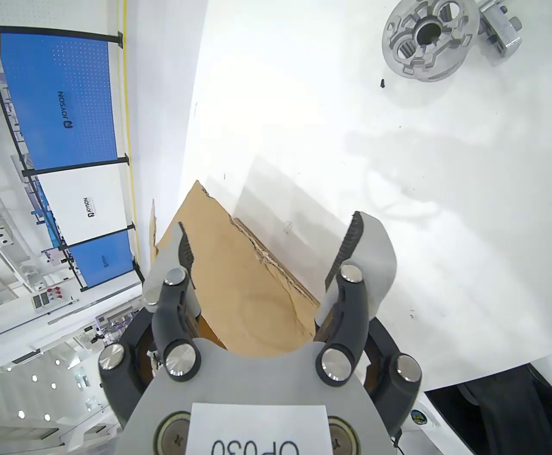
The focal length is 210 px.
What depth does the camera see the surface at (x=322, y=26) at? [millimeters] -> 211 mm
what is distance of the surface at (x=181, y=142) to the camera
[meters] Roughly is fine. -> 1.80 m
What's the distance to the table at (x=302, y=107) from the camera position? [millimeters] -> 256 mm
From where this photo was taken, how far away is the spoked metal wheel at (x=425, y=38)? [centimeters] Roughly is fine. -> 12 cm
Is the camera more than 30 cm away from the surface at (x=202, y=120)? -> yep
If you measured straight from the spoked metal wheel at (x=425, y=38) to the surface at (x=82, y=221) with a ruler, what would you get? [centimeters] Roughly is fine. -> 412 cm
